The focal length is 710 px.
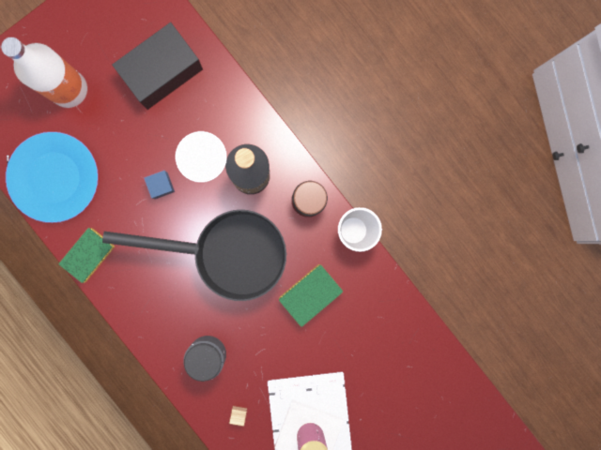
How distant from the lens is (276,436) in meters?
1.389

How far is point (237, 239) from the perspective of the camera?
55.14 inches

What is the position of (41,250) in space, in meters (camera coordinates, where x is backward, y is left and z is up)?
(-2.100, 0.768, -0.077)

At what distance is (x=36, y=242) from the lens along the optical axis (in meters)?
2.100

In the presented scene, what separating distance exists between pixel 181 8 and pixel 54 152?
0.380 meters

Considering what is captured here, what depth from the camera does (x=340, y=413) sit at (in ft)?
4.575

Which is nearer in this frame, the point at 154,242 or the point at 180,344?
the point at 154,242

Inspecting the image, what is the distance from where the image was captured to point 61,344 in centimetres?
205.0

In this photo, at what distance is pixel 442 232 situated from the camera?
2145 mm

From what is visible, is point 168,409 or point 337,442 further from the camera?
point 168,409

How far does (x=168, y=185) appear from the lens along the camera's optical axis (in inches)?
53.56

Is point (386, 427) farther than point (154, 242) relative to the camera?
Yes

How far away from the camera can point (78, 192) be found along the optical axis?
4.553ft

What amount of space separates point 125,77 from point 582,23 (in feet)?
4.947

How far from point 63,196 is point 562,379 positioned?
5.123 ft

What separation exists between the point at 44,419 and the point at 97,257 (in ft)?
1.651

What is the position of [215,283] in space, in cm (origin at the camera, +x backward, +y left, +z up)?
(-139.7, 16.8, -11.6)

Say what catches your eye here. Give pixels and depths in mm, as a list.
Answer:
- sponge (310,295): 1367 mm
- box (158,66): 1324 mm
- block (159,185): 1360 mm
